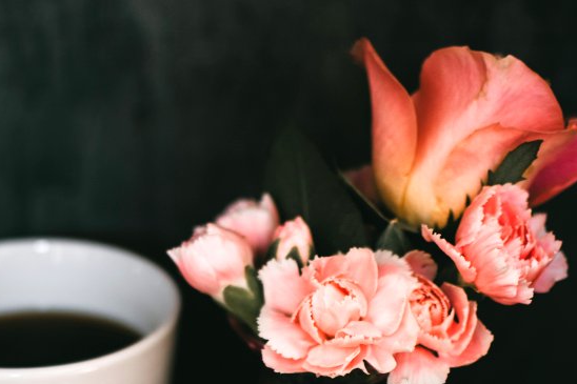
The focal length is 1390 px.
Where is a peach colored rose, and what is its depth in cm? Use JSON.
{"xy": [468, 132], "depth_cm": 39.2}
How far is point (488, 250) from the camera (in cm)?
37.4
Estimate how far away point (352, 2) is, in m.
0.463
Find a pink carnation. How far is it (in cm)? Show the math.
Location: (337, 314)
Opposite edges: (259, 326), (406, 301)
Size in pixels = √((406 - 259)² + (326 - 301)²) = 149 px
Actual size ≈ 4.1 cm
Distance from the camera = focal length · actual size / size in pixels = 1390 · 4.1 / 149 = 38.2 cm
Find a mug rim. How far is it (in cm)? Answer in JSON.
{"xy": [25, 371], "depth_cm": 40.4}
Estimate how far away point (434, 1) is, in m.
0.462
